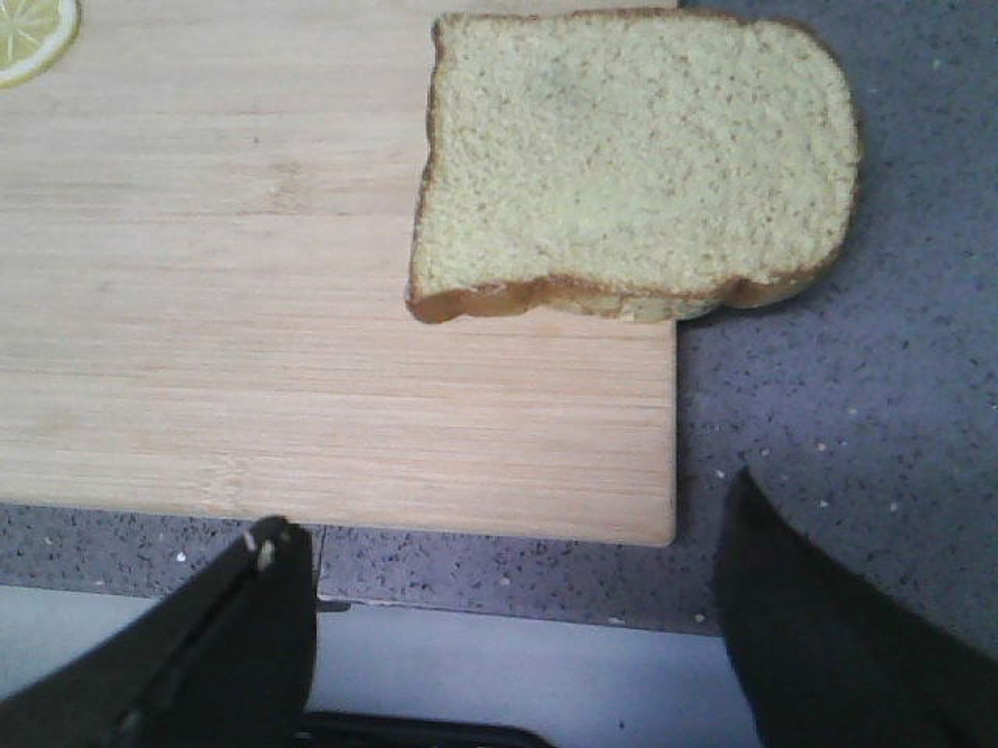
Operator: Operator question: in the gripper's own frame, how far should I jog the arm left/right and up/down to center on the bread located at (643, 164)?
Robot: Right by 4.4 cm / up by 4.2 cm.
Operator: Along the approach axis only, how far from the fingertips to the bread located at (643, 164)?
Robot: 15.8 cm.
